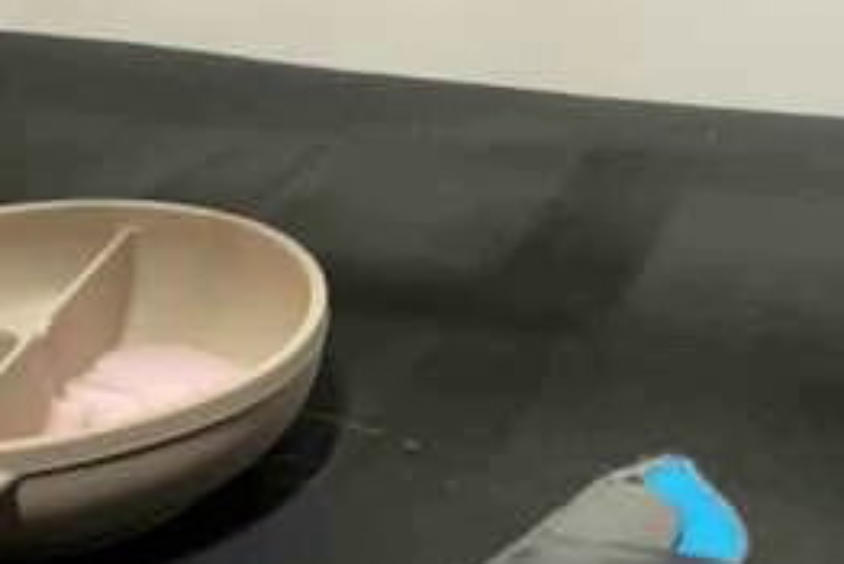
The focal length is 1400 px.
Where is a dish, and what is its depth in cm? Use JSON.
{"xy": [27, 352], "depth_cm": 36.9}
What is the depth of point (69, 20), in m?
0.814
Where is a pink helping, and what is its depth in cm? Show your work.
Position in the image: (143, 385)
Edges: (52, 406), (219, 358)
Size in pixels = √((219 − 52)² + (406 − 358)²) = 174 px
Real size ≈ 5.2 cm
Depth = focal length × real size / size in pixels = 1400 × 5.2 / 174 = 41.8 cm
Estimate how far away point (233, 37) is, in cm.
77.9
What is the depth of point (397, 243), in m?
0.528
